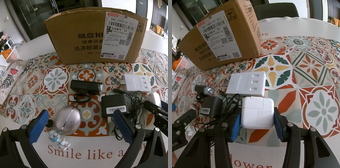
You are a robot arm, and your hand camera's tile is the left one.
So how far away from us is the black bike light seen at [86, 86] in this picture?
16.7 cm.
Please report the distance between the lens and the cardboard box seen at [94, 36].
15.4 cm.
Which sits further from the lens, the surface at [48, 104] or the silver egg-shaped case seen at [69, 121]?
The surface at [48, 104].
Give the 3D distance separating the surface at [13, 93] and the silver egg-shaped case seen at [69, 121].
27.8 cm.
